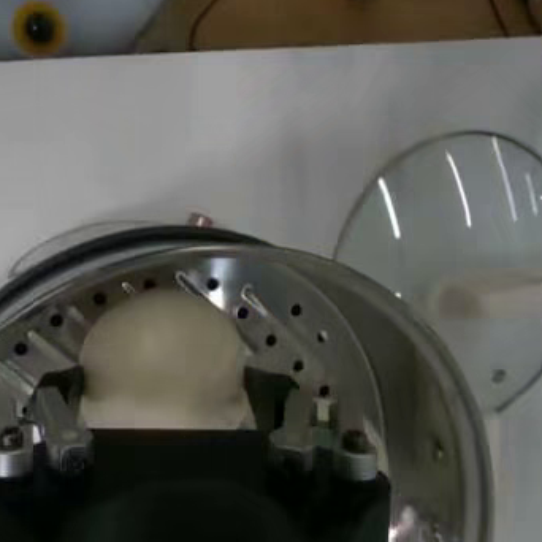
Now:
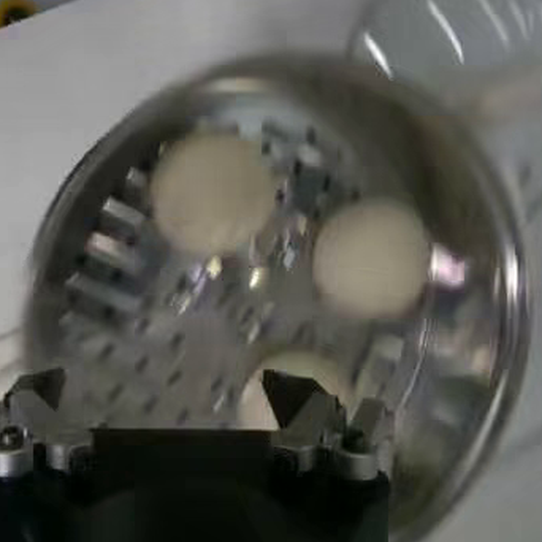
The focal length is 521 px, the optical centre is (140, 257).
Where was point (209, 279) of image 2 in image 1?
hidden
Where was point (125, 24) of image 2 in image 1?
[134, 98]
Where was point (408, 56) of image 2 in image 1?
[417, 222]
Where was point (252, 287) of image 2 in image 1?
hidden
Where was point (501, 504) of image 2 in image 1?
out of view
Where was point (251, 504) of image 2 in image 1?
on the gripper
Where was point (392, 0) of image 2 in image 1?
[420, 160]
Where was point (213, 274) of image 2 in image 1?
hidden
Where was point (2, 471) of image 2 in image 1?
on the gripper
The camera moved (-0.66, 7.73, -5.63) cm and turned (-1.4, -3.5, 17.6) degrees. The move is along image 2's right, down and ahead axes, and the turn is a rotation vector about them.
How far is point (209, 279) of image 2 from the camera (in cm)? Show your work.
In image 1: hidden, so can't triangulate
Depth by eye ≈ 34.8 cm
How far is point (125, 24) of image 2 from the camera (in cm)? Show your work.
In image 1: (134, 98)
Lens distortion: small
With the camera's turn undone = (134, 98) rotated by (1.4, 3.5, -17.6) degrees = (115, 89)
Disparity in y = 89 - 24 = 65 px
Pixels from centre = 89 - 257 = -168 px
Depth = (focal length · move down - pixels from centre · move ahead) / disparity = (521 · 7.73 - (-168) · (-5.63)) / 65 = (4027.33 - 945.84) / 65 = 3081.49 / 65 = 47.4 cm
